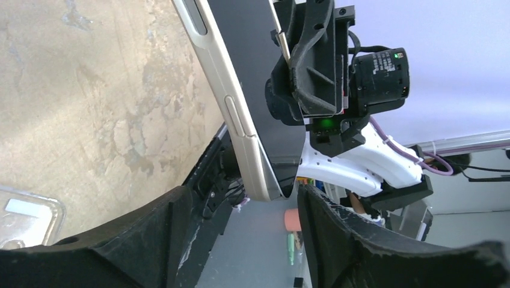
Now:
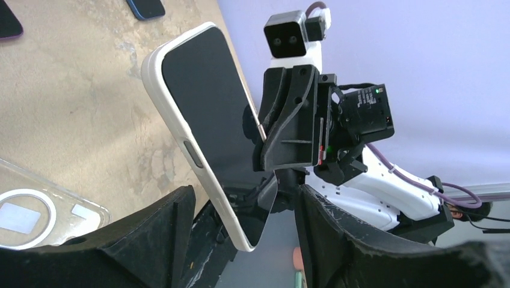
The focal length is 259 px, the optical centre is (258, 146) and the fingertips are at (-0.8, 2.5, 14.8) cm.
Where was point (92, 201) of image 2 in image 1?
[35, 193]
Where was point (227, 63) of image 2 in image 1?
out of view
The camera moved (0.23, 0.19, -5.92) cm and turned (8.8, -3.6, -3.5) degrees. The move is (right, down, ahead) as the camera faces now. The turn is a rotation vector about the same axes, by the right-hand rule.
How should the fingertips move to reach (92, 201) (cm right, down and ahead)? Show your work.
Same point in image 1: (35, 193)
Lens distortion: small
Corrected for the turn = (35, 193) rotated by (-8.8, 3.6, 3.5) degrees = (51, 219)
Shift in x = 51 - 92 = -41 px
Pixels from centre = 51 - 258 = -207 px
Depth = (focal length * move right - pixels from centre * move ahead) / shift = (259 * 0.23 - (-207) * (-5.92)) / (-41) = (59.57 - 1225.44) / (-41) = -1165.87 / (-41) = 28.4 cm
Right of the camera: about -18.4 cm
Down from the camera: about 6.1 cm
Offset = (right, down, depth) - fingertips = (-18.4, 6.1, 28.4) - (-0.8, 2.5, 14.8) = (-17.6, 3.6, 13.6) cm
If I closed now, would that point be between the fingertips? no
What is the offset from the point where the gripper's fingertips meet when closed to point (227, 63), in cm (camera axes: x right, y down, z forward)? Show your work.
Same point in image 1: out of view, so can't triangulate
Depth by eye: about 17.2 cm
Right of the camera = (x - centre x) * depth / focal length = (227 - 258) * 17.2 / 259 = -2.1 cm
Down from the camera = (y - centre y) * depth / focal length = (63 - 146) * 17.2 / 259 = -5.5 cm
Offset = (right, down, depth) - fingertips = (-2.1, -5.5, 17.2) - (-0.8, 2.5, 14.8) = (-1.3, -8.0, 2.4) cm
If I closed now, would that point be between the fingertips? no
